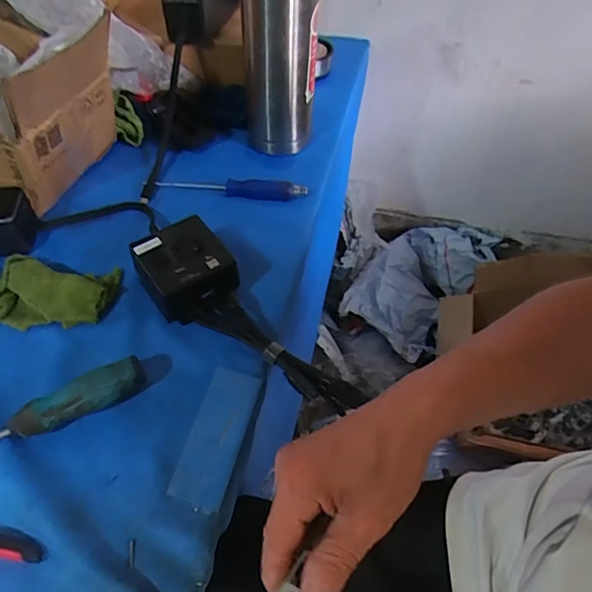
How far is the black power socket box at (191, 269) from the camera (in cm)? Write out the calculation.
Edge pixels: (137, 241), (193, 320)
Actual span ≈ 9.1 cm
Apparent span = √((193 - 137)² + (320 - 241)²) = 97 px
Focal length ≈ 480 px
Distance from the camera = focal length × actual span / apparent span = 480 × 9.1 / 97 = 45.0 cm
